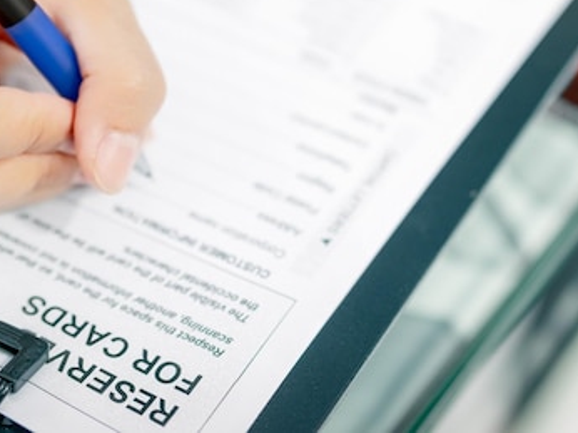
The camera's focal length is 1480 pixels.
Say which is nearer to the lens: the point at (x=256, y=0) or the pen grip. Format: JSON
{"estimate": "pen grip"}
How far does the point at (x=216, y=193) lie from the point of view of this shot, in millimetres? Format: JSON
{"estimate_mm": 335}
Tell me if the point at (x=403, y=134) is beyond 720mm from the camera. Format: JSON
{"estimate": false}
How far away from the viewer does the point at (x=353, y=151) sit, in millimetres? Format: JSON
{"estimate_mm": 346}
